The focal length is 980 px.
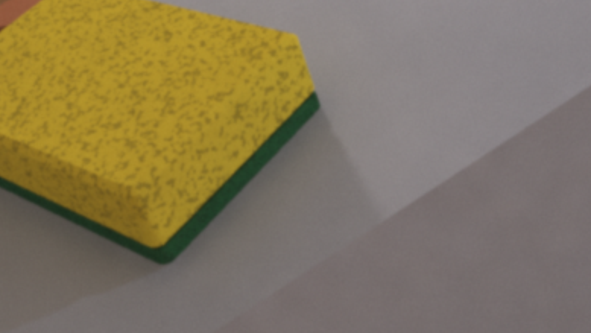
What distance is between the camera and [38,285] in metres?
0.275

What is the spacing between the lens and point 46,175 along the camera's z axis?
0.276 metres

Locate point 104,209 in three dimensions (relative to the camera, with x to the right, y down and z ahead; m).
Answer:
(-0.051, 0.011, 0.265)

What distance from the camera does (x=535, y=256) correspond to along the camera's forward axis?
297 millimetres

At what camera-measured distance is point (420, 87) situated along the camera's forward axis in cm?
29.2

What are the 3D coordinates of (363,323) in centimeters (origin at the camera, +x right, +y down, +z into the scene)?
(1.9, 4.2, 27.2)

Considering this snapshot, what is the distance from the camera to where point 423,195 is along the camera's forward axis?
0.850ft

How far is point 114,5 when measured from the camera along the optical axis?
322 millimetres

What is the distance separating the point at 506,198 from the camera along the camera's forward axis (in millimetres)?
277

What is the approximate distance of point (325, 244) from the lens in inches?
10.07

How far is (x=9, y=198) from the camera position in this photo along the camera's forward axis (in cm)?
30.8
